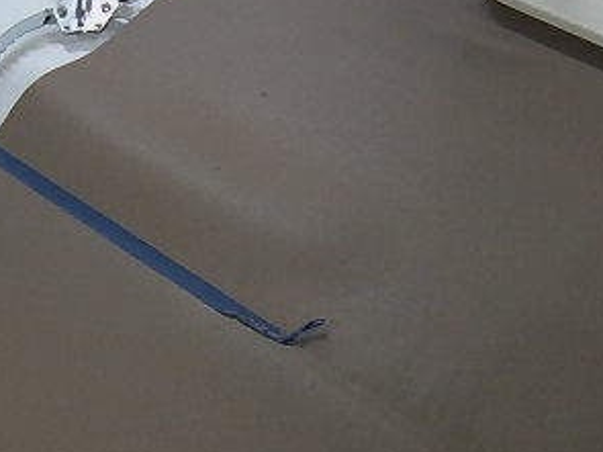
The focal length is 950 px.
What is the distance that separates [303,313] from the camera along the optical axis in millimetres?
457

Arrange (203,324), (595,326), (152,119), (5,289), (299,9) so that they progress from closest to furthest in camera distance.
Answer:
(595,326) → (203,324) → (5,289) → (152,119) → (299,9)

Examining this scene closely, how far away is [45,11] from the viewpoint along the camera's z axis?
30.30 inches

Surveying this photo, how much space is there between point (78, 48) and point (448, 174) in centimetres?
37.6

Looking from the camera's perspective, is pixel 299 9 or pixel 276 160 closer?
pixel 276 160

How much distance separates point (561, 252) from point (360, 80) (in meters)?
0.159

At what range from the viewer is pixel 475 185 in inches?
19.28

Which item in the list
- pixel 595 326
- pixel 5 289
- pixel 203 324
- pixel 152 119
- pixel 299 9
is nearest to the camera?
pixel 595 326

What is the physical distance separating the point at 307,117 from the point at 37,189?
0.510 feet

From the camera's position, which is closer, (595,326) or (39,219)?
(595,326)

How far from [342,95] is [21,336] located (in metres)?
0.219

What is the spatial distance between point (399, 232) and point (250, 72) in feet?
0.488

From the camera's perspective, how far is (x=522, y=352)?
42.8 cm

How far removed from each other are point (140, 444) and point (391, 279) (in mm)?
143

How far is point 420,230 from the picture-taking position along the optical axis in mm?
478

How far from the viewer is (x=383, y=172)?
503 mm

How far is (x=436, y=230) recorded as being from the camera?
47.6 centimetres

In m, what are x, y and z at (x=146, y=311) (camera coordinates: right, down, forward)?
(-0.077, 0.043, 0.470)

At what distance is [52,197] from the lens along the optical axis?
52.7 centimetres

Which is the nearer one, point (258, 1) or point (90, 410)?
point (90, 410)

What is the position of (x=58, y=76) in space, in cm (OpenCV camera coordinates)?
(-14.8, -9.0, 58.6)

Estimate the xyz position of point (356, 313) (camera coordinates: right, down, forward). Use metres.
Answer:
(0.026, 0.042, 0.452)

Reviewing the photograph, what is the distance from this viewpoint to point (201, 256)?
48.7cm
